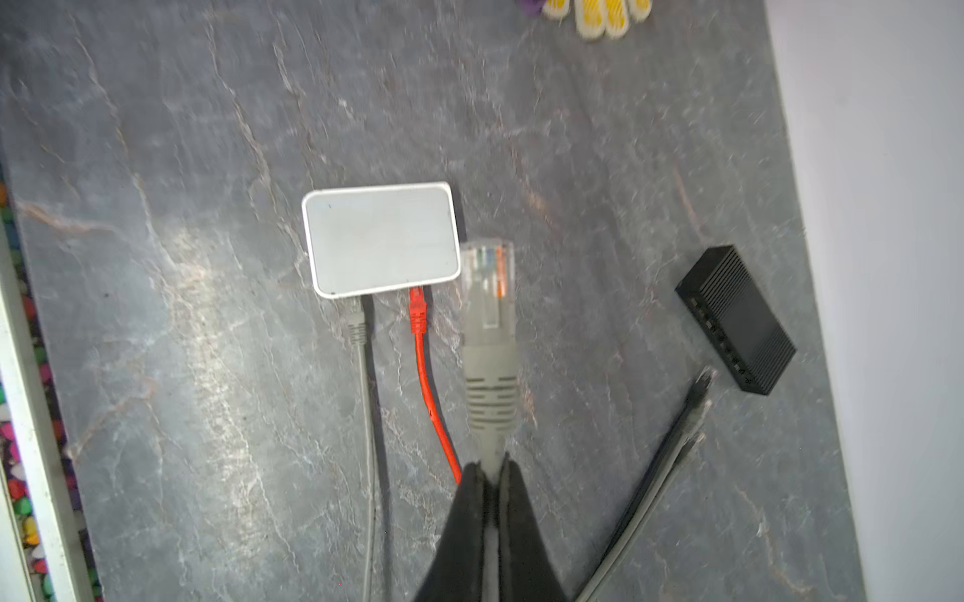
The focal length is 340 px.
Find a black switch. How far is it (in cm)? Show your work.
Pixel: (735, 320)
Edges: (699, 258), (777, 381)
Size in the image = sqrt((777 - 699)^2 + (381 - 258)^2) = 146 px
True size: about 14.6 cm
Depth = focal length * true size / size in the image = 340 * 14.6 / 146 = 34.0 cm
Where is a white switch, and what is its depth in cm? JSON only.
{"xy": [381, 238], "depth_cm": 24.2}
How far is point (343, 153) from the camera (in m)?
0.257
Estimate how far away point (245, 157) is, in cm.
23.7
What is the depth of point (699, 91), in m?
0.374
